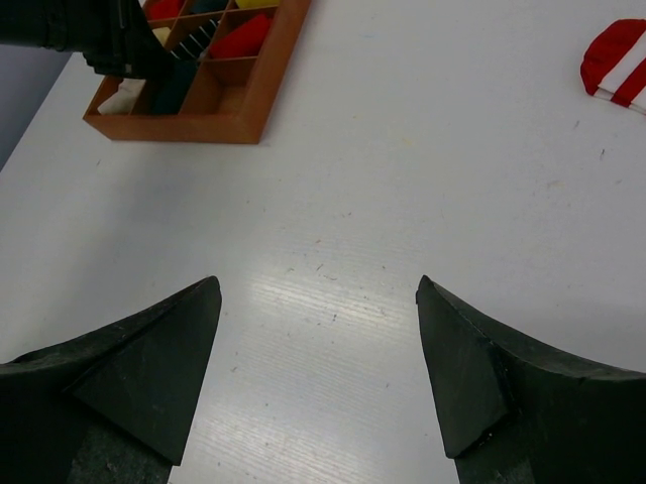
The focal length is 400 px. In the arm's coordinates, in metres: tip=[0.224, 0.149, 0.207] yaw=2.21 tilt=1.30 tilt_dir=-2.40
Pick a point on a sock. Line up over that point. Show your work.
Sock: pixel (243, 42)
Where the gripper would land: (412, 354)
Error right in the image ≈ -0.171 m
Error up in the image ≈ 0.374 m
Image right, in the arm's axes = (cos(yaw), sin(yaw)) = (cos(2.21), sin(2.21)) = (-0.597, 0.803)
Image up, in the arm's axes = (-sin(yaw), cos(yaw)) = (-0.803, -0.597)
Move = error right × image right + error up × image up = -0.171 × (-0.597, 0.803) + 0.374 × (-0.803, -0.597) = (-0.198, -0.361) m
New position = tip + move = (0.224, 0.149) + (-0.198, -0.361) = (0.026, -0.212) m
Distance to move = √((-0.198)² + (-0.361)²) = 0.412 m
Already lined up (within 0.02 m)? 0.412 ≥ 0.02, so no
